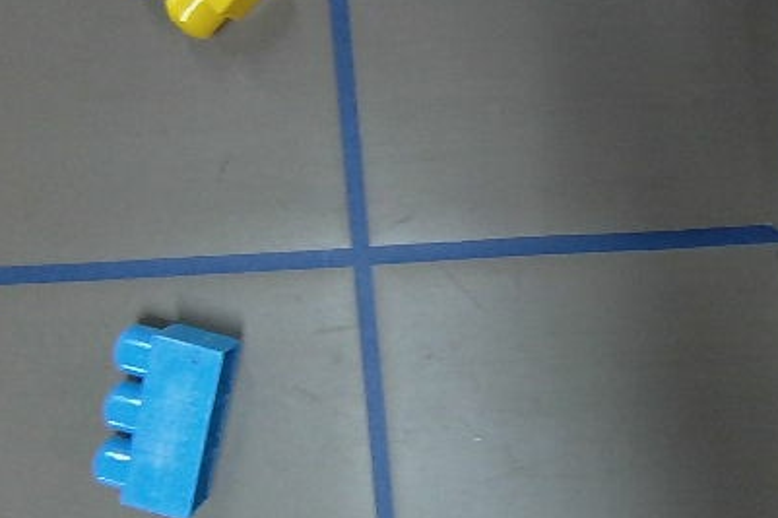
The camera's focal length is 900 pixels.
> Not the length, the width: how wide is the blue block?
A) 18.9 centimetres
B) 6.4 centimetres
C) 11.0 centimetres
B
> How much length does the blue block have?
A) 14.9 centimetres
B) 22.0 centimetres
C) 6.8 centimetres
D) 10.1 centimetres
D
> please estimate depth for the blue block
A) 47.4 centimetres
B) 7.8 centimetres
C) 25.9 centimetres
D) 14.2 centimetres
A
